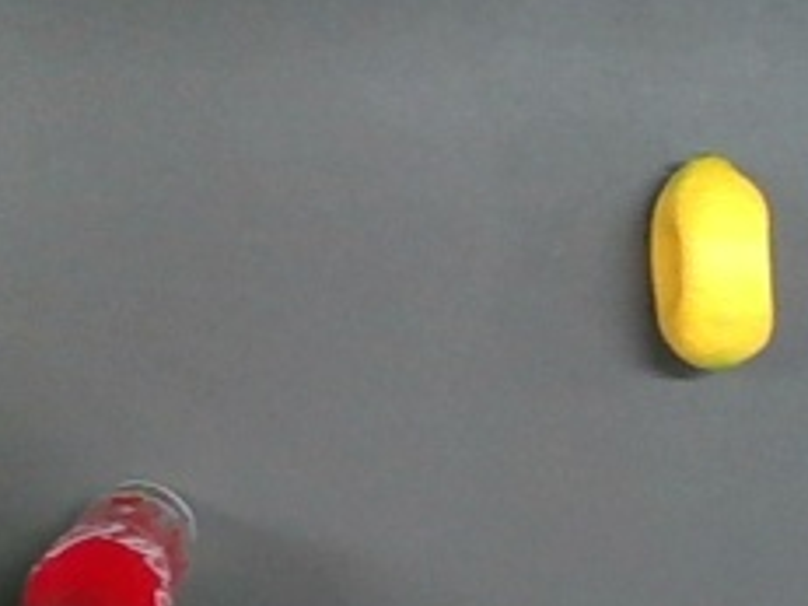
Is the lemon at (715,264) too wide to fit between gripper fingers that open to 3 cm? Yes or no? -> Yes.
Does the lemon at (715,264) have to shift right or left so it's in the horizontal middle of the photo? -> Left.
